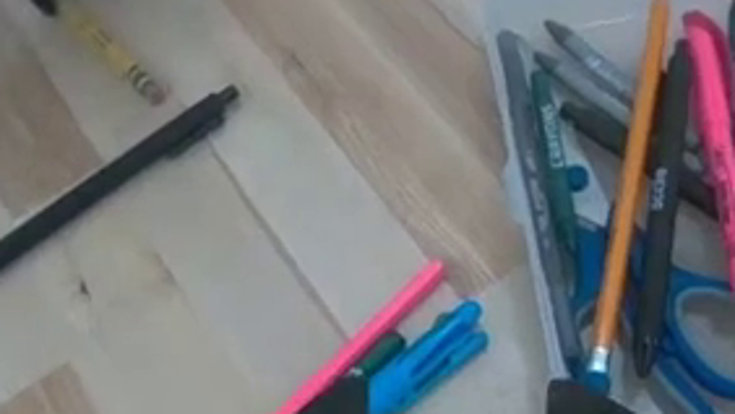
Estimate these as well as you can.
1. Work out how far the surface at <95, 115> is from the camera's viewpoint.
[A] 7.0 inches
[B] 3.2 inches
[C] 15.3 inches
C
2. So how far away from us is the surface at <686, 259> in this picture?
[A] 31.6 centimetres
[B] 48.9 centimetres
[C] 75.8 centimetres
A
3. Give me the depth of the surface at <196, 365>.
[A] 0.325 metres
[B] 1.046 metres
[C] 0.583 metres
A
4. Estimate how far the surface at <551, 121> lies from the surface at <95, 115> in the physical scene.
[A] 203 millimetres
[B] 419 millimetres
A
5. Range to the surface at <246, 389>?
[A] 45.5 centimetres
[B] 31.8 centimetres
B
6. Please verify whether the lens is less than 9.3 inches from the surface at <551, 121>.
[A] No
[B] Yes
A
